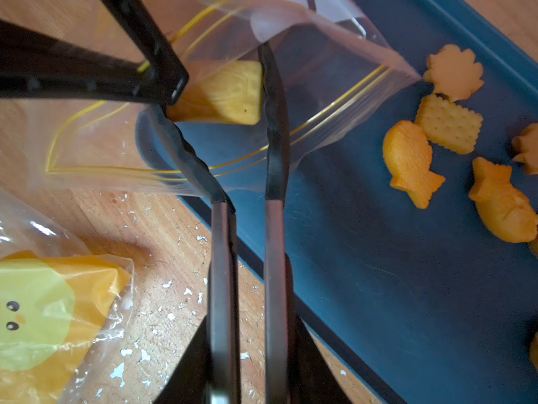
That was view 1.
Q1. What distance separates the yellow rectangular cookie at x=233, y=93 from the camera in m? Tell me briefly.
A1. Depth: 0.106 m.

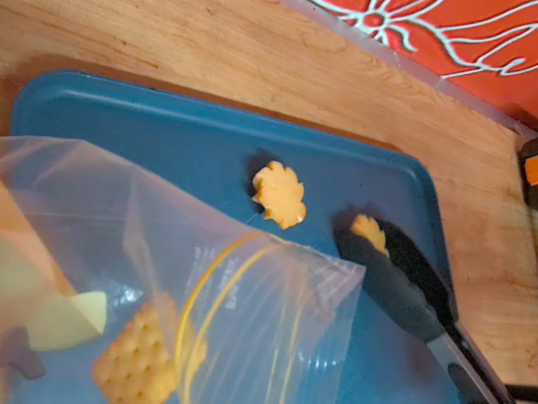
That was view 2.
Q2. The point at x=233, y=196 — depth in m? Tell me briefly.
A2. It's about 0.299 m away.

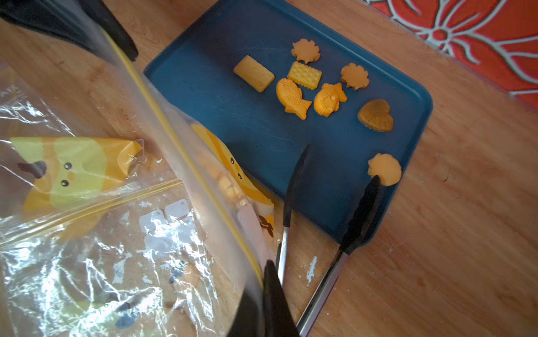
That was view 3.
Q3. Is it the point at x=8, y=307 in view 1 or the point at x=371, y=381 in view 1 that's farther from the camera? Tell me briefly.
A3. The point at x=371, y=381 in view 1 lies farther out.

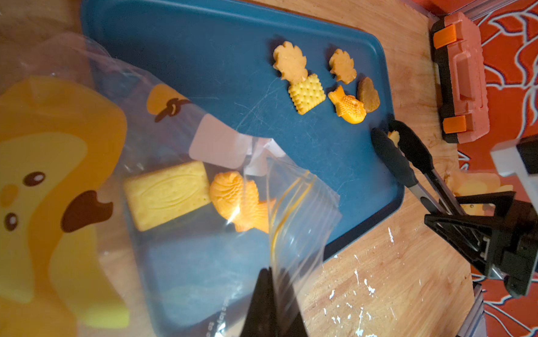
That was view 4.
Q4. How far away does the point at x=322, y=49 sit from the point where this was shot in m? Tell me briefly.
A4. Maybe 0.265 m.

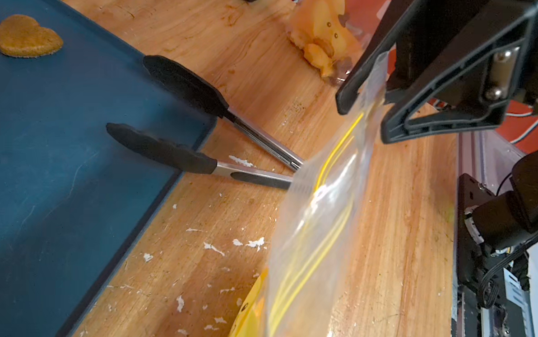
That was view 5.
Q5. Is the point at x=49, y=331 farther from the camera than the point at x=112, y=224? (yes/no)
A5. No.

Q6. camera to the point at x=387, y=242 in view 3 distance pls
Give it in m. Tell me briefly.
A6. 0.242 m, roughly.

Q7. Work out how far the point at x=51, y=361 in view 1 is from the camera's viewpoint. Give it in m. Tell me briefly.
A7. I'd estimate 0.155 m.

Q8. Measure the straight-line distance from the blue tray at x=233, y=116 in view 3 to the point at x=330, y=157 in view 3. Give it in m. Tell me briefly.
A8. Best guess: 0.150 m.

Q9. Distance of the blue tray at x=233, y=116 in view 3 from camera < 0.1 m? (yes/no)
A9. No.

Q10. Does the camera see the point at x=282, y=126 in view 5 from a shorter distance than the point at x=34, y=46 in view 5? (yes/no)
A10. No.

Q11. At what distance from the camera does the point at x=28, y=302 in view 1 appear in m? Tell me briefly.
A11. I'd estimate 0.141 m.

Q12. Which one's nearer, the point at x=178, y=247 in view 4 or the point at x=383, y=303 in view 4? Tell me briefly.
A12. The point at x=178, y=247 in view 4 is closer.

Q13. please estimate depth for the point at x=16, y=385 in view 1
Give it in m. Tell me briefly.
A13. About 0.147 m.

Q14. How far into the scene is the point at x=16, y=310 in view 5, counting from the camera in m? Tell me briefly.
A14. 0.188 m.

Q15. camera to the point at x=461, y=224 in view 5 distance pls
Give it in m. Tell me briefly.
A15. Roughly 0.435 m.

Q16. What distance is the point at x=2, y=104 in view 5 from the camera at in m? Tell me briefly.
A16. I'd say 0.259 m.

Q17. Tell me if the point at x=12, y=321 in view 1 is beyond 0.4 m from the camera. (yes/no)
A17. No.

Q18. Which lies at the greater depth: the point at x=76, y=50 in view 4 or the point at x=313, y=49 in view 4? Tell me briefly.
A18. Looks like the point at x=313, y=49 in view 4.

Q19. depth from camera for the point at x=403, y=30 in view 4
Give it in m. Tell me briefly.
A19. Estimated at 0.397 m.

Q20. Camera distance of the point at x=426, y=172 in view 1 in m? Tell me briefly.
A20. Its depth is about 0.187 m.

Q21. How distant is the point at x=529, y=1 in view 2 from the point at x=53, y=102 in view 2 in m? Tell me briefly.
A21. It's about 0.471 m.

